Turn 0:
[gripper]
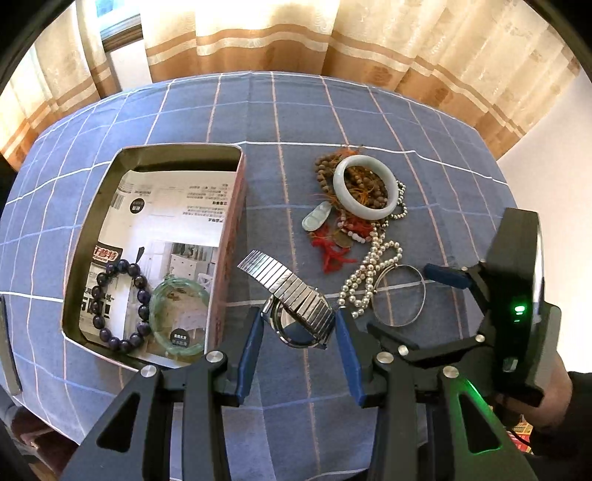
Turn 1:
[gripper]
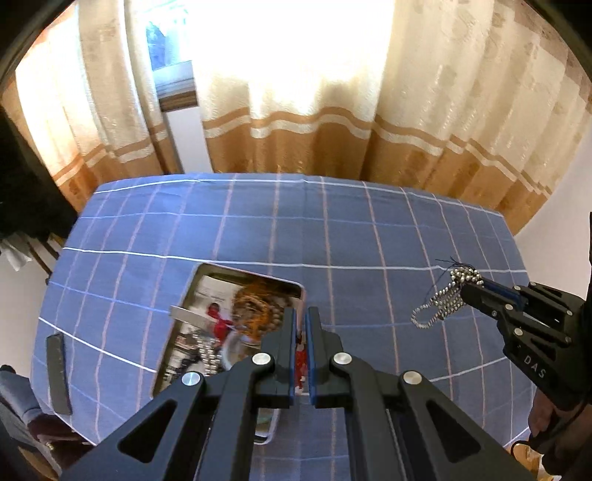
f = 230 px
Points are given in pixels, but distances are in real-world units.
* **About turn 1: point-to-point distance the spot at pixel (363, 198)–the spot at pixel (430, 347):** 11.8 in
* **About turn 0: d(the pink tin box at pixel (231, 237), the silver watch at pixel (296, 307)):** 3.8 in
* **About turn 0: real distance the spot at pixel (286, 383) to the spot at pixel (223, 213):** 6.6 in
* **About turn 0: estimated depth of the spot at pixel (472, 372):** 3.9 in
